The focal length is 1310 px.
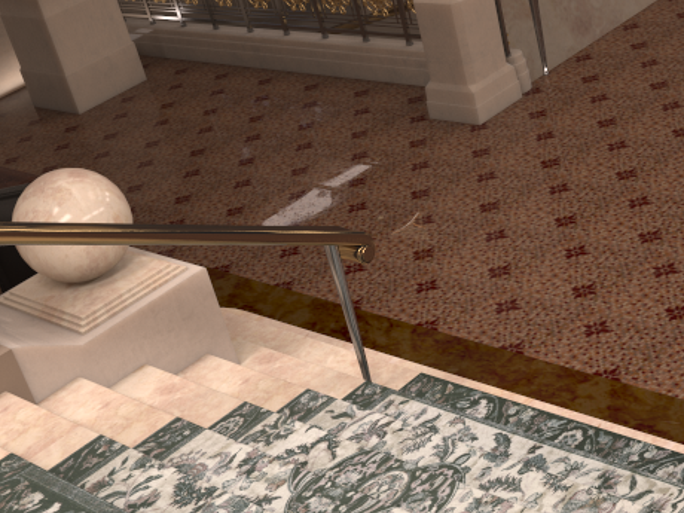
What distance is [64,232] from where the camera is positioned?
4444 mm

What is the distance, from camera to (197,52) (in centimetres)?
1121

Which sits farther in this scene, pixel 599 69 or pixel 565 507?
pixel 599 69

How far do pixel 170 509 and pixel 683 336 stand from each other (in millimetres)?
2673

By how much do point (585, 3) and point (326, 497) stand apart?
33.5ft

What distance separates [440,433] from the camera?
504 centimetres

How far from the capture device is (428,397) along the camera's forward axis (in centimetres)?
556

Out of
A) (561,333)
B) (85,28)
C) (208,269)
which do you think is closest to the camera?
(561,333)

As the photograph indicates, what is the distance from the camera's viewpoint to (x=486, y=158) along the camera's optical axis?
8.02 meters

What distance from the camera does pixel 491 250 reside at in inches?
273

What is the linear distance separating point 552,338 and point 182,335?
66.9 inches

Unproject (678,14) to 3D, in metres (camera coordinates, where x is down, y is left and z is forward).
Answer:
(-1.71, -2.39, 9.40)

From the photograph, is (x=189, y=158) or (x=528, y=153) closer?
(x=528, y=153)

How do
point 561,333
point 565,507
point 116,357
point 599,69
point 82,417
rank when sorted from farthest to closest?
point 599,69 > point 561,333 > point 116,357 > point 82,417 > point 565,507

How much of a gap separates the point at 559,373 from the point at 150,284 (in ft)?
5.98

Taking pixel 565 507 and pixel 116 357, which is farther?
pixel 116 357

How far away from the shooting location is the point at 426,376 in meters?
5.72

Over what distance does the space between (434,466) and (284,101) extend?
5.60 m

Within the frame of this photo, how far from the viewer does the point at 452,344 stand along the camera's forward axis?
244 inches

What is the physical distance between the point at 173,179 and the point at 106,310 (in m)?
3.60

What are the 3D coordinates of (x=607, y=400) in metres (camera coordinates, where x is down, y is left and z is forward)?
(0.61, -1.12, 5.47)

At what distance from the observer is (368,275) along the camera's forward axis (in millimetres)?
7041

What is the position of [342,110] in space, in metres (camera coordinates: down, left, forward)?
(-1.01, -0.01, 9.37)
